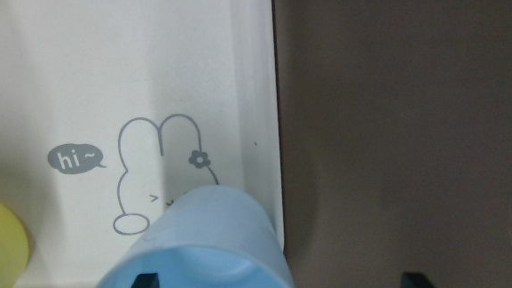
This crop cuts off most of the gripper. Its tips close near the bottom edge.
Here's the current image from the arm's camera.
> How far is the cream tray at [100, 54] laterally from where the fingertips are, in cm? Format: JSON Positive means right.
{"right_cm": -8.6}
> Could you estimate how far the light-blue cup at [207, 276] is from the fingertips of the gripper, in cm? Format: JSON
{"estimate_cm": 6.9}
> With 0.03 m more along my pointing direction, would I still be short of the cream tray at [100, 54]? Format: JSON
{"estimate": true}
